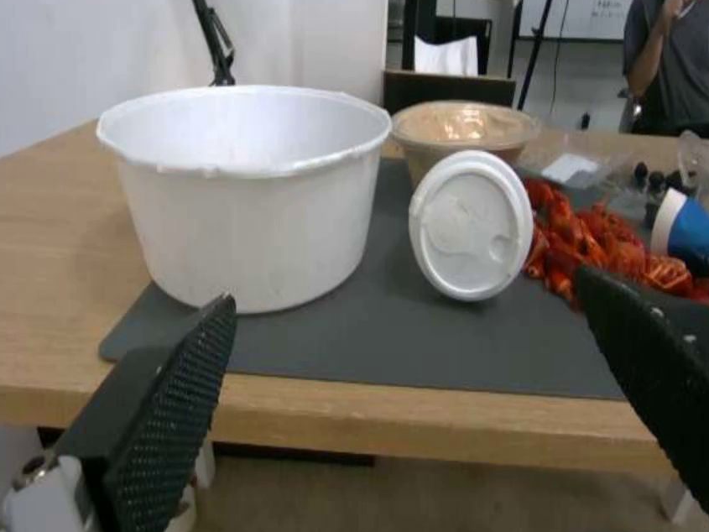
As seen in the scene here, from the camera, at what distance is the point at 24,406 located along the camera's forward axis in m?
0.263

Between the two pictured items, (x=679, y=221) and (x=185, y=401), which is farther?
(x=679, y=221)

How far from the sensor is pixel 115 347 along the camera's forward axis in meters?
0.279

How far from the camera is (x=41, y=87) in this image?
2.848 feet

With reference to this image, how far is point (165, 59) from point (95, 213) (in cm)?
47.8

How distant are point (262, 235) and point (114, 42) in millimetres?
759

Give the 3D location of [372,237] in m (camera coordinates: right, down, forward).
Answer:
(0.019, -0.022, 0.418)

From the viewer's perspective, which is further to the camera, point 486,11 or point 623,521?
point 486,11

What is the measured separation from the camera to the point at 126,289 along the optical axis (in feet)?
1.115

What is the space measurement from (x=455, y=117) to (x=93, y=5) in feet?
2.421

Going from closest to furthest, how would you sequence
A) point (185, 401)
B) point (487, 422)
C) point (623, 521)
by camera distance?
point (185, 401)
point (487, 422)
point (623, 521)

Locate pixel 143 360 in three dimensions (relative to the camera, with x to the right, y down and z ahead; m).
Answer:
(-0.045, 0.015, 0.087)

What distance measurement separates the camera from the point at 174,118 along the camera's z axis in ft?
1.401

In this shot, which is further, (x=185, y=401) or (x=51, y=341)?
(x=51, y=341)

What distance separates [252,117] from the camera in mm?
468

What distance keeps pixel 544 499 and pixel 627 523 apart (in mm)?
209

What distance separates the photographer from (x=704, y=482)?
0.075 meters

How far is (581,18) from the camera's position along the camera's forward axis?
2.318 metres

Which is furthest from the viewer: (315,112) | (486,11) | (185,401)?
(486,11)

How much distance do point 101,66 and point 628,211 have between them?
0.957 m

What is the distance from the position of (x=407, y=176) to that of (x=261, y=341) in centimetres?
32.2

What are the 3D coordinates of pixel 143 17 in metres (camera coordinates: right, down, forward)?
(-0.416, -0.367, 0.803)

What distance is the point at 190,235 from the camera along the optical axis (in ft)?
0.926
